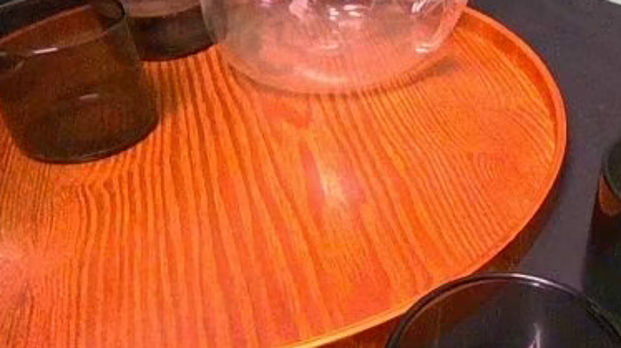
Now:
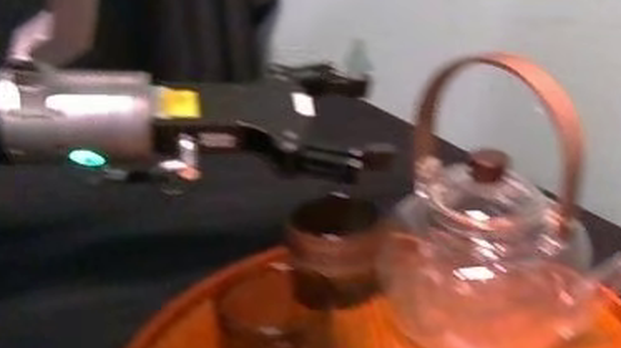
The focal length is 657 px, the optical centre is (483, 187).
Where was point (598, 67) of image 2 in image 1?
out of view
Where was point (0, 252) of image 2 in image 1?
out of view
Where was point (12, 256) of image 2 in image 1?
out of view
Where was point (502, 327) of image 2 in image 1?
[348, 45]
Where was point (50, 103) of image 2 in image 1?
out of view
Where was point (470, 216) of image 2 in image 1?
out of view
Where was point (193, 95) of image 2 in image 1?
out of view
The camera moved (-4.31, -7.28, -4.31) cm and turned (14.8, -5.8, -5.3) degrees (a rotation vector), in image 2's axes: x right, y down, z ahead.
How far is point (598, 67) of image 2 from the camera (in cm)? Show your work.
In image 1: out of view, so can't triangulate
Estimated depth ≈ 60.2 cm
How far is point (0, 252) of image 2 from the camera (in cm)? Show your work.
In image 1: out of view, so can't triangulate
Estimated depth ≈ 50.2 cm
